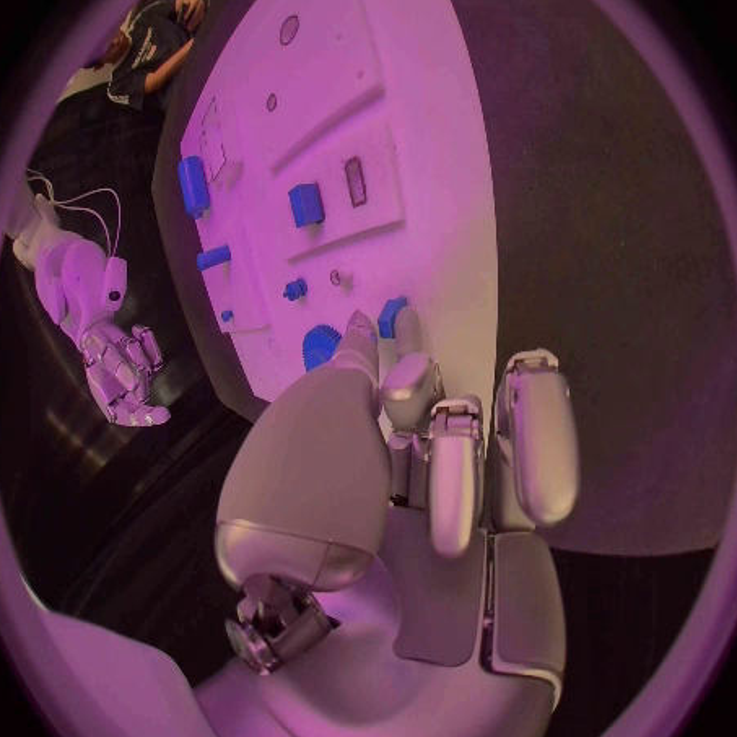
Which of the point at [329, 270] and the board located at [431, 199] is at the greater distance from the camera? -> That's the point at [329, 270].
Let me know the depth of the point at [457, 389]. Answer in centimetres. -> Its depth is about 15.0 centimetres.
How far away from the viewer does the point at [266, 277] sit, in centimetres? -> I'd estimate 21.0 centimetres.
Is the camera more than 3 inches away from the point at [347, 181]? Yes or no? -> Yes.
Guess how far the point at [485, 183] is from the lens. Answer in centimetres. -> Looks like 9.2 centimetres.
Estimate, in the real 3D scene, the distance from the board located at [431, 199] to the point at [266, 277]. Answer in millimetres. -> Roughly 176 millimetres.
